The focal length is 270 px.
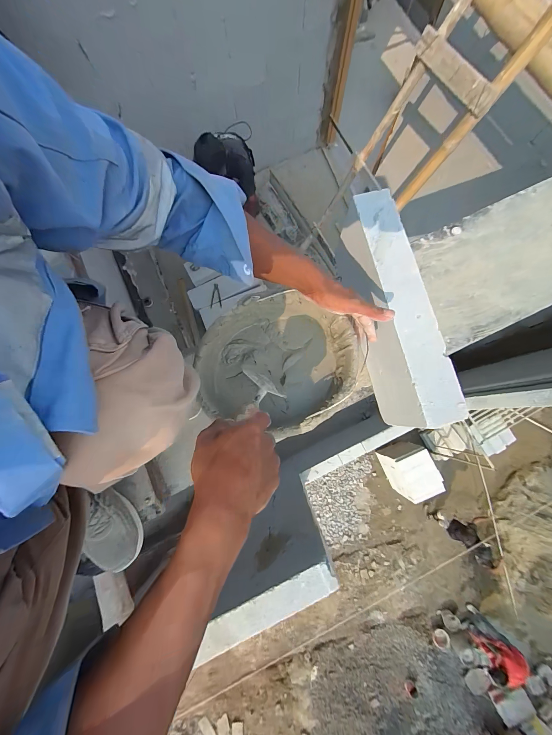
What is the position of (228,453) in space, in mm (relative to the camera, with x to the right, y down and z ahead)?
(-45, 82, 255)

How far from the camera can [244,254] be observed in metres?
0.33

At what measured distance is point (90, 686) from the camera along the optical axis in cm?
18.9

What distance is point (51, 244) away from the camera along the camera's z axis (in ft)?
0.70

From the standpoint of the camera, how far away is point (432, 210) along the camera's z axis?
1.88m

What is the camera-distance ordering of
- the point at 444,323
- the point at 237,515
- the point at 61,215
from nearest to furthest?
1. the point at 61,215
2. the point at 237,515
3. the point at 444,323

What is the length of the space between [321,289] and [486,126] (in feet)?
5.50

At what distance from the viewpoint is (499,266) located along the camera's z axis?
27.19 inches

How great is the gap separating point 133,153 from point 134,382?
0.662 feet

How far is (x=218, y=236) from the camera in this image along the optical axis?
320 mm

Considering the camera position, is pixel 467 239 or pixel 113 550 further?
pixel 467 239

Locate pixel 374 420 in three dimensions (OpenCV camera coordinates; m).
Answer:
(0.850, 0.455, 2.321)

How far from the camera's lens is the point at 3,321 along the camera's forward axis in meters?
0.15

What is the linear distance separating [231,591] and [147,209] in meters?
0.89

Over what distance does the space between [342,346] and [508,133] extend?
5.375 feet

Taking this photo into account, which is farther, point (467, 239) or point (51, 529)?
point (467, 239)

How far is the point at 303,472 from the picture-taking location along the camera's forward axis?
1.61m

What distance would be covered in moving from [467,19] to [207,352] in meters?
2.07

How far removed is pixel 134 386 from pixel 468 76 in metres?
1.49

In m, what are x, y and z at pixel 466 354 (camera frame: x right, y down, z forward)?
(1.511, -0.100, 2.137)

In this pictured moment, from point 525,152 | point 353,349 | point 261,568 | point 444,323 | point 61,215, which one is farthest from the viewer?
point 525,152

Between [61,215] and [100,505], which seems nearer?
[61,215]

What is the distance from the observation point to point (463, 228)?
0.70 metres
